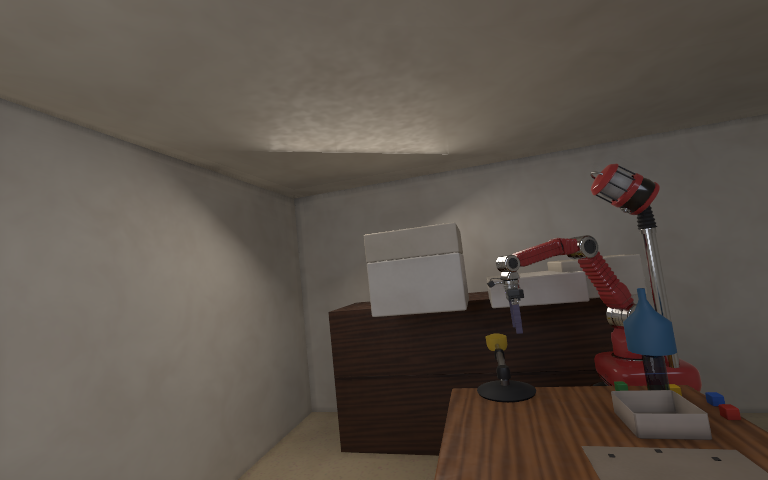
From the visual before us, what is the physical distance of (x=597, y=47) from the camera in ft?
5.003

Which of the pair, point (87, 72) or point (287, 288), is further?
point (287, 288)

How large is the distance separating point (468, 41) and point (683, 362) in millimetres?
1624

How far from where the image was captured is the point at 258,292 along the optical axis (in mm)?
2904

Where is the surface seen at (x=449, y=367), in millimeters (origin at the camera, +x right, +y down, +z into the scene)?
(475, 924, 2451)

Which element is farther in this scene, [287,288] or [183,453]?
[287,288]

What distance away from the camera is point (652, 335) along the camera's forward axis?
1.153 m

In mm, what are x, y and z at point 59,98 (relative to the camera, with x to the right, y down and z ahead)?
(-1410, -615, 1470)

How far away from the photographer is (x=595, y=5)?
126.0 cm

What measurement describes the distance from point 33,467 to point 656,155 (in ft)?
14.062

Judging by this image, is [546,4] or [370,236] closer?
[546,4]

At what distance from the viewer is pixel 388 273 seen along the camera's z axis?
6.856 ft

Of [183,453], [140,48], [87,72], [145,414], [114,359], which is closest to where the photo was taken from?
[140,48]

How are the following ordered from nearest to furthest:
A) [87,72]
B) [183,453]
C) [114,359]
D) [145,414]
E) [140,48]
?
[140,48] → [87,72] → [114,359] → [145,414] → [183,453]

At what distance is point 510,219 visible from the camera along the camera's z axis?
3092mm

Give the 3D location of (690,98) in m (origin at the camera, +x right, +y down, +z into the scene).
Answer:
(1.985, -0.916, 2.191)

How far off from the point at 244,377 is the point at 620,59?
3.103 meters

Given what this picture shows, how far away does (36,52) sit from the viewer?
1193mm

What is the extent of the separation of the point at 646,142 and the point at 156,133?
3.608 meters

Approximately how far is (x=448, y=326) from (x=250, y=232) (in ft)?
5.949

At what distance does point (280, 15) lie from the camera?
114.6 centimetres

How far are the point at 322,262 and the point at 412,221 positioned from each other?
3.427 feet

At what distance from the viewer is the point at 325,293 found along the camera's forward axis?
3.533 meters
